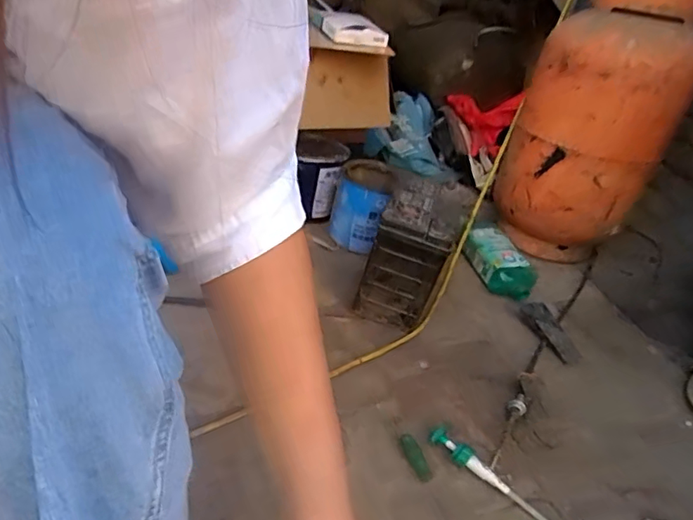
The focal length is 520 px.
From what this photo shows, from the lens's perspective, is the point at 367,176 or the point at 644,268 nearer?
the point at 367,176

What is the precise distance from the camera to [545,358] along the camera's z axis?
1007 mm

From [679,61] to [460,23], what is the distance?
0.74 m

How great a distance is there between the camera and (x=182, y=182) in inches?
11.33

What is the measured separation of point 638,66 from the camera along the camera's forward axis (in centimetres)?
108.9

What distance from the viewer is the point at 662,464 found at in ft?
2.72

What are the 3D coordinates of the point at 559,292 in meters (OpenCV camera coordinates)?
(0.485, 0.082, 1.252)

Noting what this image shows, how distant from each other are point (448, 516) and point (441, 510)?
0.01 m

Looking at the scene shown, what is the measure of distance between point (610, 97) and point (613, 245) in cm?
53.6

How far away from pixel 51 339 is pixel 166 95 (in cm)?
13.1

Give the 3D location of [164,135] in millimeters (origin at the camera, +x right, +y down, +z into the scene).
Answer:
(-95, -64, 268)

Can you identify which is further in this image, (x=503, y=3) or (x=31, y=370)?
(x=503, y=3)

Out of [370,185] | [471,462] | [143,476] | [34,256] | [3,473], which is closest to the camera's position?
[34,256]

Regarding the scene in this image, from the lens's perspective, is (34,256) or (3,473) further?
(3,473)

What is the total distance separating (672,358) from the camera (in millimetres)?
1067

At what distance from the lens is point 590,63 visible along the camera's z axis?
114.2cm

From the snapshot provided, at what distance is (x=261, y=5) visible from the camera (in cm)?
25.6

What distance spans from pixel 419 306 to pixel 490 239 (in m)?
0.36

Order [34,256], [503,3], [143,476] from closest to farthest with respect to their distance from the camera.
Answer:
[34,256]
[143,476]
[503,3]

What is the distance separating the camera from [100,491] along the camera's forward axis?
0.24 metres

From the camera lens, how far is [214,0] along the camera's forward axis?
24.1 centimetres

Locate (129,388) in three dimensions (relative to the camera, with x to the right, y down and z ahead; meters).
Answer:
(-0.096, 0.057, 0.217)

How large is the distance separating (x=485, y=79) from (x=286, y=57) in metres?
1.75
